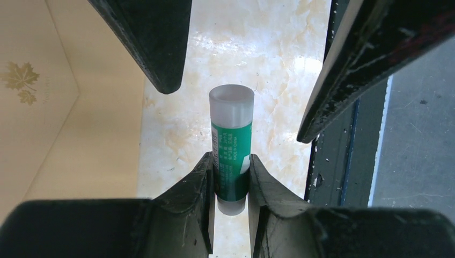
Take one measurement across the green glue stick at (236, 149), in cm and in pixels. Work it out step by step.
True span ≈ 1.8 cm
Edges: (212, 149), (250, 149)
Span in the image = 250 − 212 = 38 px
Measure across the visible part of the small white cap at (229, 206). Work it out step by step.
True span ≈ 1.5 cm
Edges: (218, 206), (244, 206)
Span in the image = 244 − 218 = 26 px
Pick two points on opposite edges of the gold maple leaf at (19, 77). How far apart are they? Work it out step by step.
True span ≈ 1.7 cm
Edges: (18, 89), (20, 67)
Span in the image = √((20 − 18)² + (89 − 67)²) = 22 px
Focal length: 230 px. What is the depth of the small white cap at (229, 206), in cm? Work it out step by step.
Distance from the camera = focal length × true span ÷ span in the image = 230 × 1.5 ÷ 26 = 13.3 cm
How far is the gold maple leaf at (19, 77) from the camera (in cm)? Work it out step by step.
Distance from the camera = focal length × true span ÷ span in the image = 230 × 1.7 ÷ 22 = 17.8 cm
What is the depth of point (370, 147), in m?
0.34
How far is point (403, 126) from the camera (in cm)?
36.6
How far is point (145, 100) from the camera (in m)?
0.22
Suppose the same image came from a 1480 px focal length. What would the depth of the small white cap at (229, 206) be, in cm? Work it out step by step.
Distance from the camera = focal length × true span ÷ span in the image = 1480 × 1.5 ÷ 26 = 85.4 cm
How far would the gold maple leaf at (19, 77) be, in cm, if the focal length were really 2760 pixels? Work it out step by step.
Distance from the camera = focal length × true span ÷ span in the image = 2760 × 1.7 ÷ 22 = 213.3 cm
